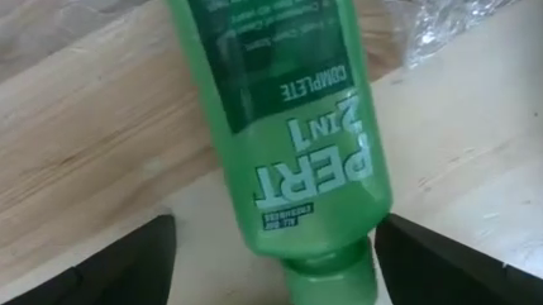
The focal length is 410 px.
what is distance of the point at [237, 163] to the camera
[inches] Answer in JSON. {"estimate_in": 3.3}
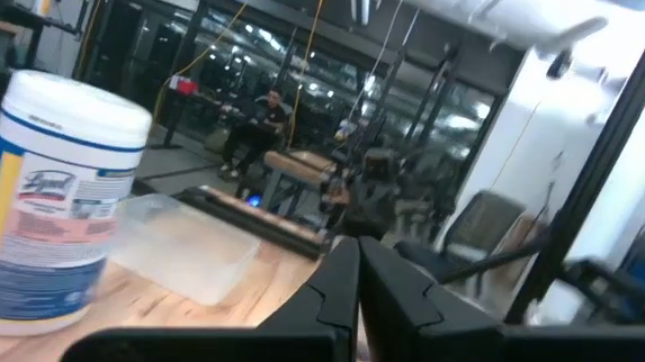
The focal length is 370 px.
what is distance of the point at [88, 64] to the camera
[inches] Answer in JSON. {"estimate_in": 171.3}
